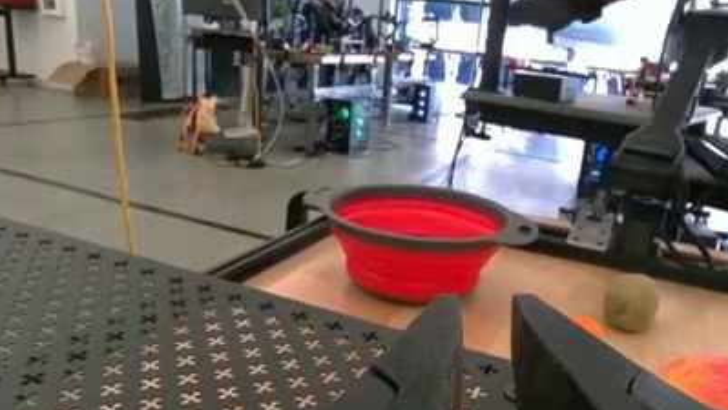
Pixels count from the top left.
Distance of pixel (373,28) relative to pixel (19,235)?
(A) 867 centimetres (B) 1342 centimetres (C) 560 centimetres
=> (C) 560 centimetres
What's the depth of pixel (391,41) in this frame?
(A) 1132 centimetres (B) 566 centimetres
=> (B) 566 centimetres
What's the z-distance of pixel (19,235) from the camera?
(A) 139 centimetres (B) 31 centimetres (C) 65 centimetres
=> (B) 31 centimetres
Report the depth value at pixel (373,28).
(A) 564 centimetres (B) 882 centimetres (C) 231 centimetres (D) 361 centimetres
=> (A) 564 centimetres
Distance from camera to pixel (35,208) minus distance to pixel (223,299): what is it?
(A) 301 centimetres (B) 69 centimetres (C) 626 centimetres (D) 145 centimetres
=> (A) 301 centimetres
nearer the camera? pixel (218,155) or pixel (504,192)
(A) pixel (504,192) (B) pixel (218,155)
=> (A) pixel (504,192)
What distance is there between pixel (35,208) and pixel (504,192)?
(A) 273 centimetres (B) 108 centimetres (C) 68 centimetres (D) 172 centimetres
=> (A) 273 centimetres
